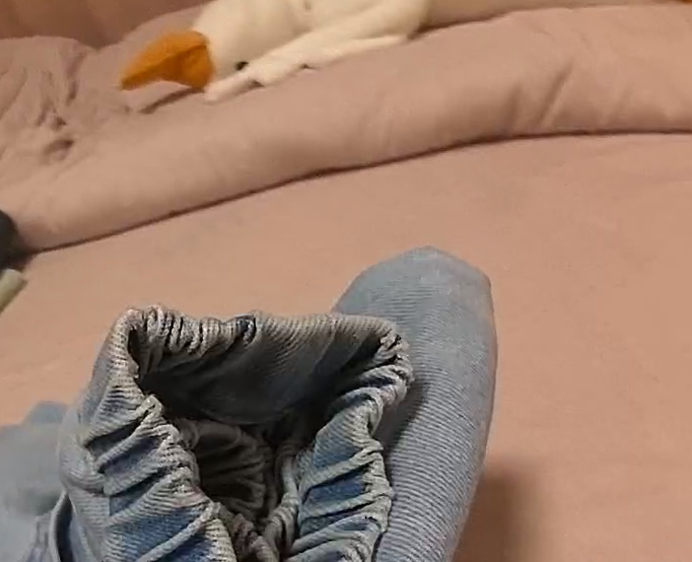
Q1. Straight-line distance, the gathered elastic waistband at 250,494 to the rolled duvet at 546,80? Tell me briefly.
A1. Roughly 0.443 m.

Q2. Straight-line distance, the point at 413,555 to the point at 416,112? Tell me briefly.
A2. Roughly 0.429 m.

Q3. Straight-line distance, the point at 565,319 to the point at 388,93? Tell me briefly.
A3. Roughly 0.277 m.

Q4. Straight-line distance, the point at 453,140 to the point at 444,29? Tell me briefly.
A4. Roughly 0.207 m.

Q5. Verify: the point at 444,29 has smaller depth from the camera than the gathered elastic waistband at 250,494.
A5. No.

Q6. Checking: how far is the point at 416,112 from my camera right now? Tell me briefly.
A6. Estimated at 0.479 m.

